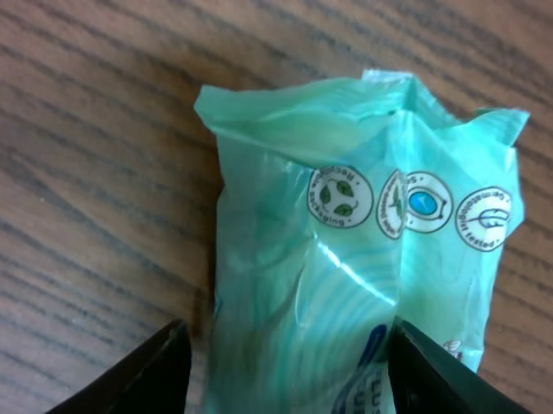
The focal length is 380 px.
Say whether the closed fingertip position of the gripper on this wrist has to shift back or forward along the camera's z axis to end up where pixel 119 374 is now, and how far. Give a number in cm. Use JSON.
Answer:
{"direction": "back", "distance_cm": 2.8}

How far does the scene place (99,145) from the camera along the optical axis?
9.3cm

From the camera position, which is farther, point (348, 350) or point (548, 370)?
point (548, 370)

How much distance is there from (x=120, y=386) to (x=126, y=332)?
4.2cm

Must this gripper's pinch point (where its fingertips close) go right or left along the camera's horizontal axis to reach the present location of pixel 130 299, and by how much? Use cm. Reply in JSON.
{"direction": "left", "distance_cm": 4.1}

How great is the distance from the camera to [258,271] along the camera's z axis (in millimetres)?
85

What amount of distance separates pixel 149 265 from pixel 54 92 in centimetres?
4.8

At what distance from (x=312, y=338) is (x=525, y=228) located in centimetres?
7.7

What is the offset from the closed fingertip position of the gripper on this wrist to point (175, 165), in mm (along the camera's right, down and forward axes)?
(-28, -45, 1)

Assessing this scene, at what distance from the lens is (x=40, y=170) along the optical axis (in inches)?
3.63

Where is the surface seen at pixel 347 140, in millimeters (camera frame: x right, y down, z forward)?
(16, -15, 81)

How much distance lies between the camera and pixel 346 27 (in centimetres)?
9.5

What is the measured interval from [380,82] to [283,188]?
0.127 feet

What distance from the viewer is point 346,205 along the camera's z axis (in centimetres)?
8.0

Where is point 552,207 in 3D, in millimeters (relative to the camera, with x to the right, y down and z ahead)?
(85, 0, 111)

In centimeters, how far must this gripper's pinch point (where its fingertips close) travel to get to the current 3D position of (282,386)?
1.3

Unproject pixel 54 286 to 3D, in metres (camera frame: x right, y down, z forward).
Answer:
(-0.057, 0.021, 0.097)

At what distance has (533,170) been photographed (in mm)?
108

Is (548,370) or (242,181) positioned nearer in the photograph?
(242,181)

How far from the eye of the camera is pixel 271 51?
0.307 ft

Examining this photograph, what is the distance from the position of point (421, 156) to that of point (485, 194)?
0.063 ft

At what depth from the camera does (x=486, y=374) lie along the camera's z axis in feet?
0.387

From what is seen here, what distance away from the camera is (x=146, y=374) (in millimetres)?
69

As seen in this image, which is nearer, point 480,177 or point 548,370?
point 480,177
